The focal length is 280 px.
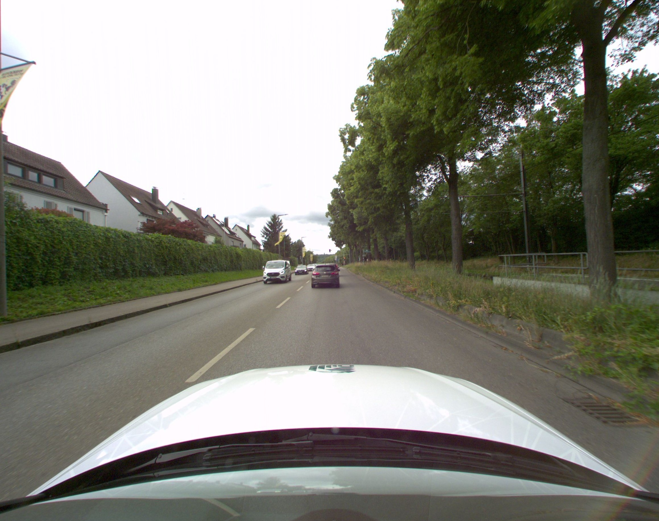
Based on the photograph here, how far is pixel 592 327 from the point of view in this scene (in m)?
4.31

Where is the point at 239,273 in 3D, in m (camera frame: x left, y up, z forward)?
(10.47, -1.51, 32.04)

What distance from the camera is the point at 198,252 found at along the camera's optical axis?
79.9ft

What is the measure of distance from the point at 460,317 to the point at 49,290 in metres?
14.7

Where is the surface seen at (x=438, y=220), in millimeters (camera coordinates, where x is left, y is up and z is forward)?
(-17571, 6300, 44423)

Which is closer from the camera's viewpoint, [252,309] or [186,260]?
[252,309]

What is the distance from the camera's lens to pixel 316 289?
53.8 ft

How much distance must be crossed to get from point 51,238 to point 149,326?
8.08 meters

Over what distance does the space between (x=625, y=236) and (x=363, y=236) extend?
87.0ft

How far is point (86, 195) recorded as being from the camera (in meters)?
27.2

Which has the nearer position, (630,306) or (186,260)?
(630,306)

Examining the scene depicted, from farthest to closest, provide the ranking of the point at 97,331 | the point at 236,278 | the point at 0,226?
the point at 236,278 > the point at 0,226 > the point at 97,331

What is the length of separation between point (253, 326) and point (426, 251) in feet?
173

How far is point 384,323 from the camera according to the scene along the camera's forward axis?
688cm

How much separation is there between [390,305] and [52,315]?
1142 cm

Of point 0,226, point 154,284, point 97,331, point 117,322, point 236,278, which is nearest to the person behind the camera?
point 97,331

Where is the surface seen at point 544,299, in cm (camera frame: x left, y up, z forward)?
(-421, -76, 543)

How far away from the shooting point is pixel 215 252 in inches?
1096

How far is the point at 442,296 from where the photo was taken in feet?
29.1

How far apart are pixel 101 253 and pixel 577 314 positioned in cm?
1845

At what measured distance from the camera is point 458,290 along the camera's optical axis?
8.02m

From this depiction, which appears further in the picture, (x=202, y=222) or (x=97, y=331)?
(x=202, y=222)

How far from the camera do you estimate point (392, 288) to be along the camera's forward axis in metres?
14.4
